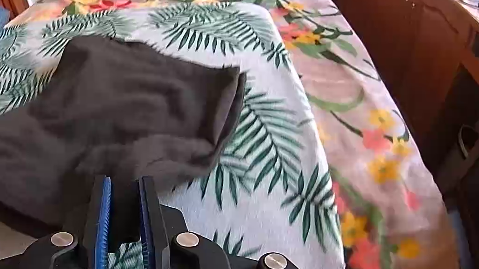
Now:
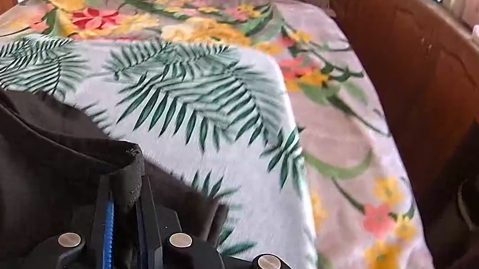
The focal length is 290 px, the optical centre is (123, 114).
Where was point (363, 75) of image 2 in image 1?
[352, 33]
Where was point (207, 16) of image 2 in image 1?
out of view
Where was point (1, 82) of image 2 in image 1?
[66, 39]
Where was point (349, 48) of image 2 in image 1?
[338, 12]
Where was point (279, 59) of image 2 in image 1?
[276, 26]
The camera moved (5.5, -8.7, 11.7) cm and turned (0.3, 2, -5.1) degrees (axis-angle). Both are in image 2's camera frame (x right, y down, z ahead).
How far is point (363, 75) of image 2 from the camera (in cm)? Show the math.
Match in image 1: (352, 33)
Lens distortion: too large to triangulate
Depth by eye ≈ 65.4 cm
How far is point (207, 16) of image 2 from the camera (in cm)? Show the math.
Match in image 1: out of view, so can't triangulate
Depth by eye ≈ 101.3 cm
